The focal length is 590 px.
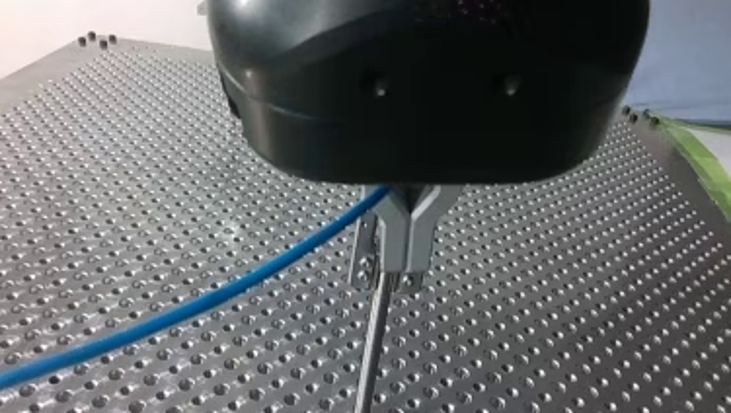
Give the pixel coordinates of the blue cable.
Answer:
(184, 316)

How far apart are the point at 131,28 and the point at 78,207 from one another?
3.245ft

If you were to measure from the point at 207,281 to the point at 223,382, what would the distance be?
96mm

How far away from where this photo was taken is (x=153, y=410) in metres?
0.314

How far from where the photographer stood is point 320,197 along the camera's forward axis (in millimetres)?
536

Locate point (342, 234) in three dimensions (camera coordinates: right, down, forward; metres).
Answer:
(-0.019, 0.023, 0.485)

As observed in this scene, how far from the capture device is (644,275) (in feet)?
1.604

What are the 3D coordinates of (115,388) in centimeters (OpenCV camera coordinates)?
(-13.8, 10.1, 32.3)

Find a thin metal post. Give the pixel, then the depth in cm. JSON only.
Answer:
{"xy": [371, 359], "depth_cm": 28.2}

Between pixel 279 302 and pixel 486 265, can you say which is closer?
pixel 279 302

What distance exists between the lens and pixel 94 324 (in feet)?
1.194

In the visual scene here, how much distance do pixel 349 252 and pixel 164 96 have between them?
36.3 cm

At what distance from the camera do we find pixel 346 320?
0.394 m

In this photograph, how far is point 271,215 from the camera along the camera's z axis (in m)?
0.500

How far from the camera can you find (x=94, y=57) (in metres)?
0.786

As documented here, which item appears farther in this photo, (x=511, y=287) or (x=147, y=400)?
(x=511, y=287)

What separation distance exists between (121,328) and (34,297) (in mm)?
66

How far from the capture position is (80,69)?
742mm

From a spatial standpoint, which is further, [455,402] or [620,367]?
[620,367]
